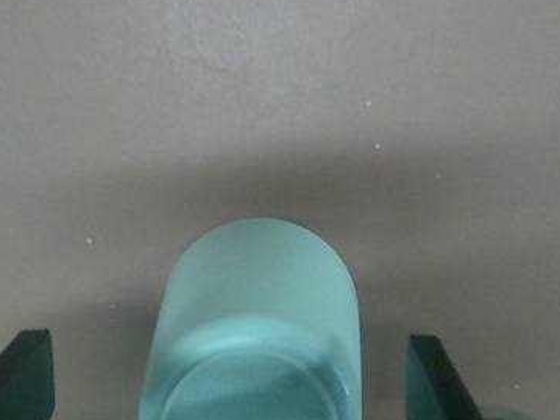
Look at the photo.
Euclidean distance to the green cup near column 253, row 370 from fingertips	2.1 cm
